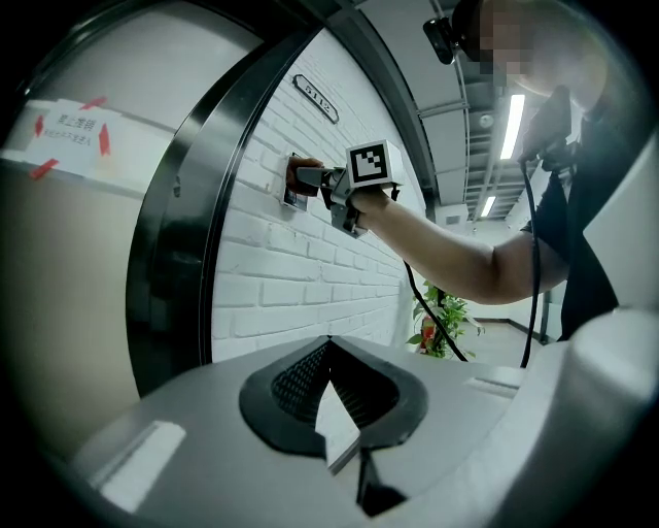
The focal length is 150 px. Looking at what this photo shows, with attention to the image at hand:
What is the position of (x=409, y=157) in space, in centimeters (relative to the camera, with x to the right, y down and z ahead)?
(153.0, -204.0, 248.2)

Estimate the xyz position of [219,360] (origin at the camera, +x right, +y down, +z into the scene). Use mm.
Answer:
(-218, 194, 239)

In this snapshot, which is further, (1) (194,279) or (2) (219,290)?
(2) (219,290)

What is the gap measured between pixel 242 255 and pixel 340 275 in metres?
0.347

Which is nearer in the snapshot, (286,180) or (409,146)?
(286,180)

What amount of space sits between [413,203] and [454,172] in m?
1.534

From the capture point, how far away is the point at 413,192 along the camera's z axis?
7.107ft

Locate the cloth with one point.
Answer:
(297, 164)

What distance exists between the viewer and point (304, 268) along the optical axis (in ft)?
1.390

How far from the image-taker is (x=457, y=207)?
11.116ft

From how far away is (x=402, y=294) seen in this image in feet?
4.135

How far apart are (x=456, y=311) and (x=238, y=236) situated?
1.402m

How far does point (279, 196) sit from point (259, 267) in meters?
0.181

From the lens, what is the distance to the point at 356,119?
0.733 metres

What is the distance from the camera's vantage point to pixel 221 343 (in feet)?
0.814

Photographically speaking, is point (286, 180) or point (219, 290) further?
point (286, 180)

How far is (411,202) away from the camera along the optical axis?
1895 mm

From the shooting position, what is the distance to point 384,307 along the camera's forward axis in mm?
923
